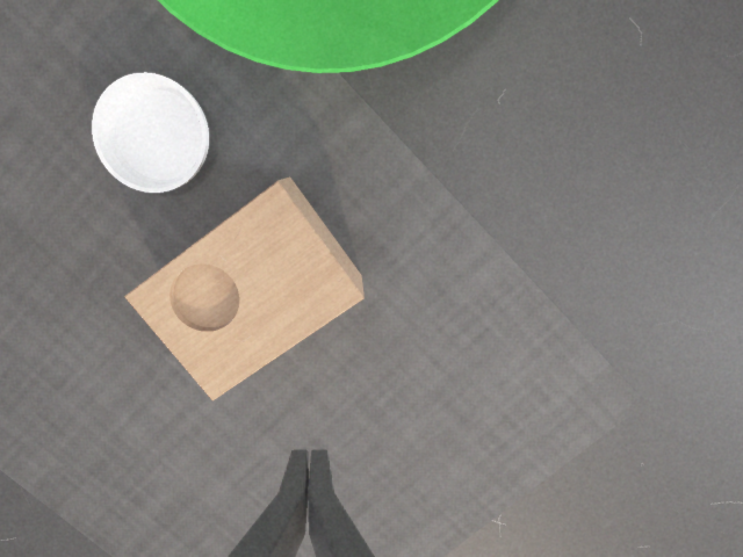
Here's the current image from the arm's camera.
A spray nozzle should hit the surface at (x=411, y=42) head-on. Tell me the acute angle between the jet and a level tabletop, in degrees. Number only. 41
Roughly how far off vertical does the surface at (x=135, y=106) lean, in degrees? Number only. 90
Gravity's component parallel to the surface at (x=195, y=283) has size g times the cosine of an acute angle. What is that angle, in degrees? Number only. 90
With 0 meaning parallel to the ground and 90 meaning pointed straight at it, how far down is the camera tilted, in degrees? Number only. 76
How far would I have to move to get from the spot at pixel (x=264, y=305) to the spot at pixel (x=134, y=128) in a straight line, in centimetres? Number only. 10.5
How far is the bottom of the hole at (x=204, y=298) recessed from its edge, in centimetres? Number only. 0.5
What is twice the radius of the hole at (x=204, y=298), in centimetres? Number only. 3.0
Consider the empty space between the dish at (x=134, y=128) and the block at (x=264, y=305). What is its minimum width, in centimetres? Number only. 2.5
